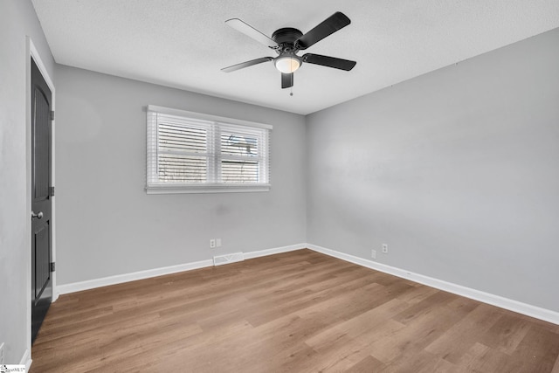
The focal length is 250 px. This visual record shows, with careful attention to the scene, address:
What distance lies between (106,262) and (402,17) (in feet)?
13.2

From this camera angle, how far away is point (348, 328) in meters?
2.19

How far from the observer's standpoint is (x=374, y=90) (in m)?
3.72

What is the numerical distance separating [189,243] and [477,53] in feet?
13.7

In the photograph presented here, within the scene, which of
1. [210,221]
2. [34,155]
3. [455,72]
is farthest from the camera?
[210,221]

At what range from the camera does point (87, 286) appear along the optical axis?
2979 mm

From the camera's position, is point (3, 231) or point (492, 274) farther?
point (492, 274)

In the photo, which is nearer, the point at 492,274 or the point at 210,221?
the point at 492,274

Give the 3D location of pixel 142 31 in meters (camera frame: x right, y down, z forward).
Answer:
(-1.23, -1.40, 2.29)

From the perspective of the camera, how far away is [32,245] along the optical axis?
1.97 metres

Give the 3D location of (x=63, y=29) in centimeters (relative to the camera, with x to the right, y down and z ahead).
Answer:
(-192, -140, 226)

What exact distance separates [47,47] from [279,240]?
3906 millimetres

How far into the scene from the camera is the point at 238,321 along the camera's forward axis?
2295 millimetres

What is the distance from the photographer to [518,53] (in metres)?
2.47

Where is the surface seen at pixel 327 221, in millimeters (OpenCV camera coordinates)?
(867, 625, 4547)

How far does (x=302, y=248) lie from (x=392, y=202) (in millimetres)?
2027

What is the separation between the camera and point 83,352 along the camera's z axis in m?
1.86

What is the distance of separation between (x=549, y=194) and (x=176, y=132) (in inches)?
165

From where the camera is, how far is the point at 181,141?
3631 mm

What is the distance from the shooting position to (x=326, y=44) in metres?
2.50

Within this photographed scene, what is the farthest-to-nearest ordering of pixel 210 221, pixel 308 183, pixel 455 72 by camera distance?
pixel 308 183 > pixel 210 221 > pixel 455 72

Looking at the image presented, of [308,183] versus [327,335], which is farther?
[308,183]

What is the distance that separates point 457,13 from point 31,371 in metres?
4.01
